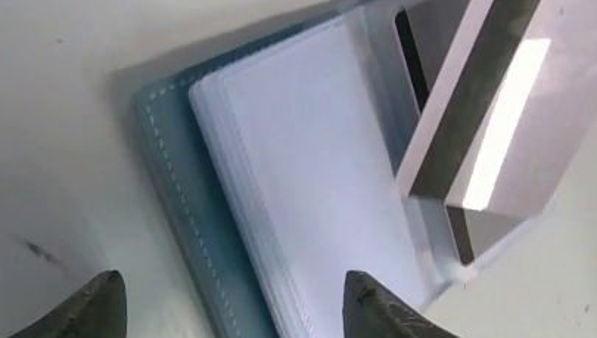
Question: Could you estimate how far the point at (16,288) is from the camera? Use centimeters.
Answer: about 13.3 centimeters

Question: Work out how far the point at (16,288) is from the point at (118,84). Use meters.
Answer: about 0.053 meters

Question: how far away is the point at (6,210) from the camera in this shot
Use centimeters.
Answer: about 13.2 centimeters

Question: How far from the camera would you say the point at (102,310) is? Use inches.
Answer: about 4.7 inches

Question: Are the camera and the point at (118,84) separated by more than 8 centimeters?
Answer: yes

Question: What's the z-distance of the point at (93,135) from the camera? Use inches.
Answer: about 5.7 inches

